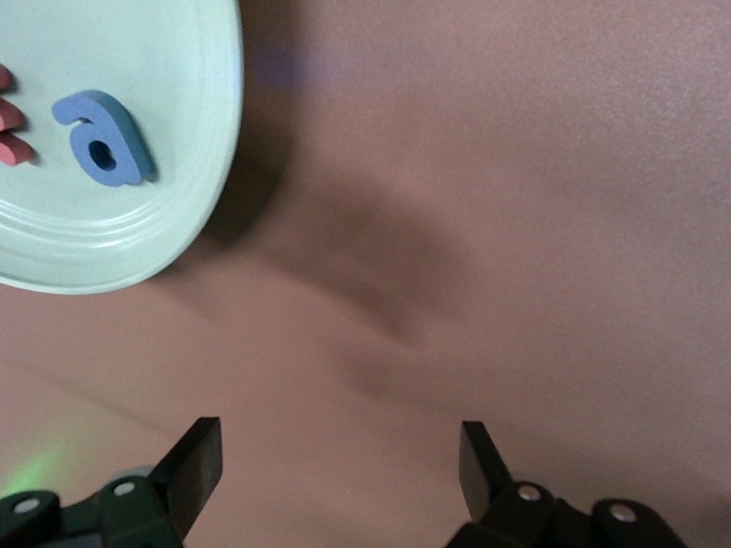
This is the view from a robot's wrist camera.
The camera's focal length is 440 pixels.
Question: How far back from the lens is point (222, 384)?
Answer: Roughly 9.3 inches.

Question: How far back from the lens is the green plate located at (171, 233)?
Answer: Roughly 6.4 inches.

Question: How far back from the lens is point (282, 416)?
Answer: Roughly 9.5 inches.

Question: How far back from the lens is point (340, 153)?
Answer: Roughly 6.1 inches.

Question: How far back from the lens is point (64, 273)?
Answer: Roughly 7.1 inches.

